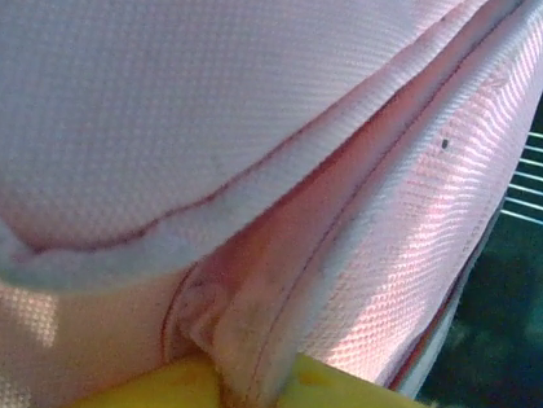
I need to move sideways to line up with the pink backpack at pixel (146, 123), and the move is 1.5 centimetres to the left.
